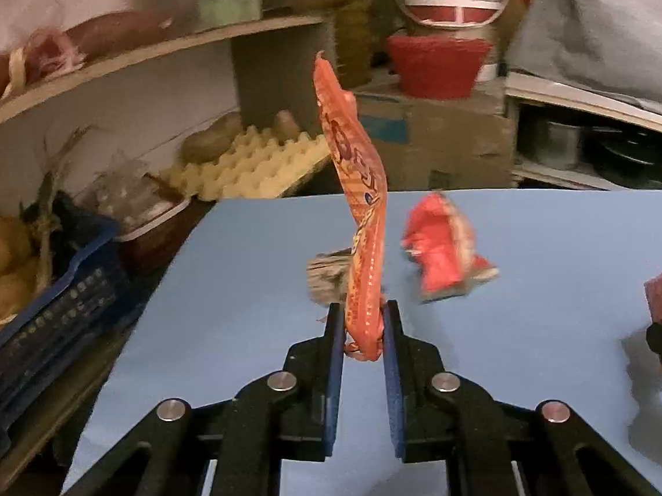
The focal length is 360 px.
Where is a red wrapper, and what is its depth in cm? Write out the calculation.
Location: (440, 251)
Opposite edges: (418, 202), (464, 293)
Size in the image = √((464 - 418)² + (293 - 202)²) = 102 px
Physical size ≈ 8.6 cm
Distance from the camera = focal length × physical size / size in the image = 360 × 8.6 / 102 = 30.4 cm
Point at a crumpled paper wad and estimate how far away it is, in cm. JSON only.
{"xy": [323, 275], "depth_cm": 27.6}
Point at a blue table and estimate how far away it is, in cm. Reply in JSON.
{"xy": [536, 275], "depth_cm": 30.1}
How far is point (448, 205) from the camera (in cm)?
28.4
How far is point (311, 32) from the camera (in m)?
0.64
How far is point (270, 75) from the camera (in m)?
0.73
